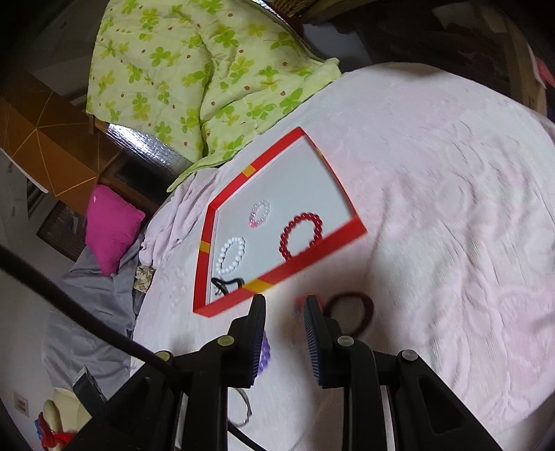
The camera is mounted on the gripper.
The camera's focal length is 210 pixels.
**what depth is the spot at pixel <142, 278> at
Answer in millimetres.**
I'd say 702mm.

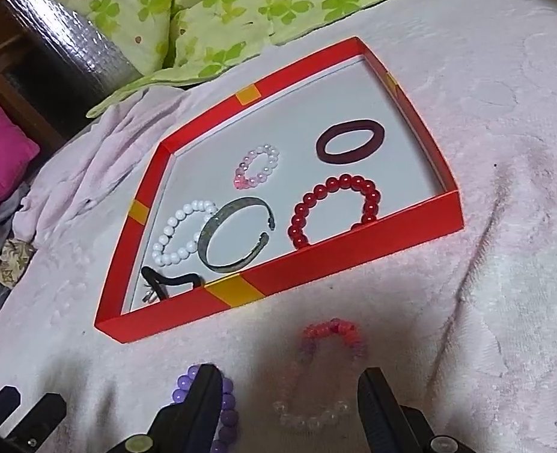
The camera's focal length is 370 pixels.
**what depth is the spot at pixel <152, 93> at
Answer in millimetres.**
I'd say 651mm.

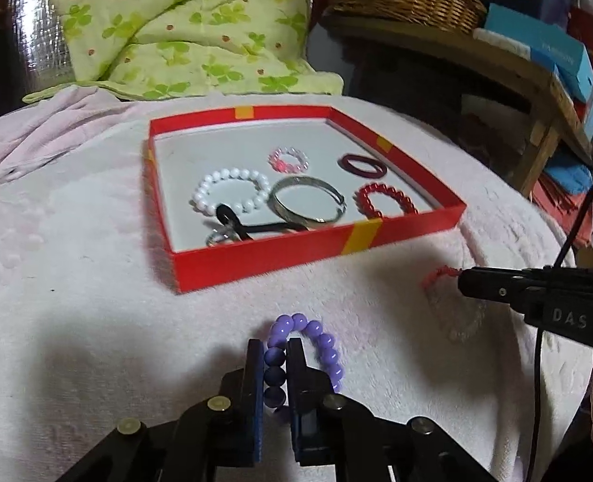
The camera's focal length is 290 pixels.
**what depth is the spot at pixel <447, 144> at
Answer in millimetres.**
I'd say 519mm.

